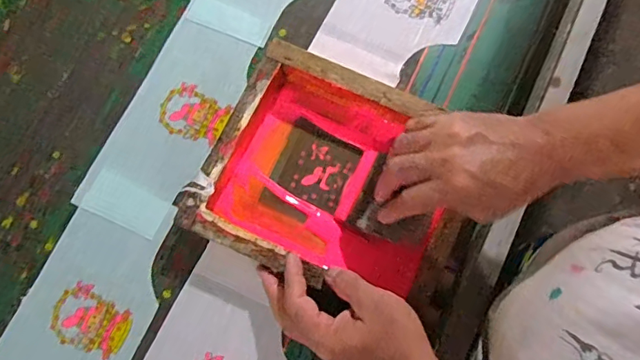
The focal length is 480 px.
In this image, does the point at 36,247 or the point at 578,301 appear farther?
the point at 36,247

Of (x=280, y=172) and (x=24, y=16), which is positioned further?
(x=24, y=16)

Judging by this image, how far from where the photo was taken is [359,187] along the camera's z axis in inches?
20.33

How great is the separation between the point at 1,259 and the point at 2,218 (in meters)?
0.046

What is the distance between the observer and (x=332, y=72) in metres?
0.507

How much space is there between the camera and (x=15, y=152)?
0.544 m

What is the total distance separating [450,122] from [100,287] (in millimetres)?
393

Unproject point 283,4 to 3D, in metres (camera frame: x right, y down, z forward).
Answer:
(-0.044, -0.211, 0.573)

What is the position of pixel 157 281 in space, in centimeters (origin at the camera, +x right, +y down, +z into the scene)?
(-17.2, 10.7, 50.3)

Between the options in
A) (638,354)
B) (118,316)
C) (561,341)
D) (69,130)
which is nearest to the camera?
(638,354)

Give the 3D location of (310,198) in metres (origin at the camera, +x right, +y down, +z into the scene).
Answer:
(-0.011, 0.021, 0.523)

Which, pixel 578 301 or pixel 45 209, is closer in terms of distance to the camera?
pixel 578 301

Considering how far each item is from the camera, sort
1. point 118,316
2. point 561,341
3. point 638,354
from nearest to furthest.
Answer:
1. point 638,354
2. point 561,341
3. point 118,316

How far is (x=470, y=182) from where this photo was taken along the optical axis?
39.0 cm

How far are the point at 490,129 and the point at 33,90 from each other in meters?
0.517

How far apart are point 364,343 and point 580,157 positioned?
0.234 metres

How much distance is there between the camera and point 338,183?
1.723 feet

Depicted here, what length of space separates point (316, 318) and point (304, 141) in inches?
7.95

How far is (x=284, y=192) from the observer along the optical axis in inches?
20.68

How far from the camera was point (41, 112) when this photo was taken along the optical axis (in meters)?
0.559

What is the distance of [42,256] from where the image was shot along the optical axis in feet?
1.671

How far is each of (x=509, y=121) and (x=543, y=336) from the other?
179 millimetres

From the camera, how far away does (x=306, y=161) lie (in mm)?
532
